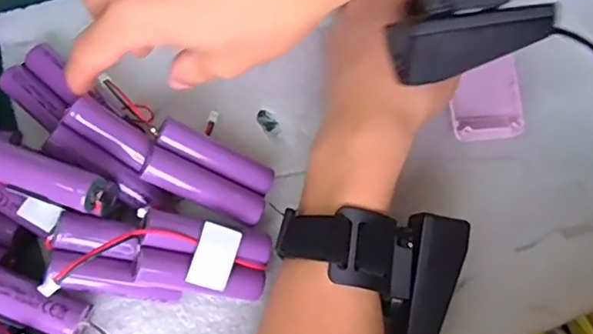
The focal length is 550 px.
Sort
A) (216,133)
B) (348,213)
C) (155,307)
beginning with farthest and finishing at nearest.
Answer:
(216,133) → (155,307) → (348,213)

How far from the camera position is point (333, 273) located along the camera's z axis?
0.241 meters

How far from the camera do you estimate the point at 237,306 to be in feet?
0.978

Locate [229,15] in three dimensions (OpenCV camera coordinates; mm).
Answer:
(-26, -59, 215)

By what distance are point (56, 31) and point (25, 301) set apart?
0.164 meters

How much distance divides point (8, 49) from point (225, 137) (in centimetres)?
14.2

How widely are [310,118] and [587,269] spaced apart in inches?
7.05

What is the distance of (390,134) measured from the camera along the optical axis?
0.260 m

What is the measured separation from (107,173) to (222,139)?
7.0 cm

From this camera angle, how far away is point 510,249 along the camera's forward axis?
31.5 cm

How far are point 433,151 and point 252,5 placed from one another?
0.162 meters

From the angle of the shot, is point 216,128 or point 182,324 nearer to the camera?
point 182,324

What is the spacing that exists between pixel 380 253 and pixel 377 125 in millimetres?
59

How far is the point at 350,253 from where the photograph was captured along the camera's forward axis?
0.243 m

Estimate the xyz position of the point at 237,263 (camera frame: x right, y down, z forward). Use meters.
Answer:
(-0.030, 0.049, 0.282)

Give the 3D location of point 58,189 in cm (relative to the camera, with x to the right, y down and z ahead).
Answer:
(-11.0, 1.0, 25.5)

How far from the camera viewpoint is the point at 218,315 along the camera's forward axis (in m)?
0.297

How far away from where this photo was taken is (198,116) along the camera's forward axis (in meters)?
0.326

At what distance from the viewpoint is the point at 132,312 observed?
0.954 ft

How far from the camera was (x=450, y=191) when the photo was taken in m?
0.325

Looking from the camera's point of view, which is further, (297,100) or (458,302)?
(297,100)

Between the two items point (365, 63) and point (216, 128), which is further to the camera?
point (216, 128)

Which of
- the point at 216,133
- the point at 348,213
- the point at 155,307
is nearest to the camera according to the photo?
the point at 348,213
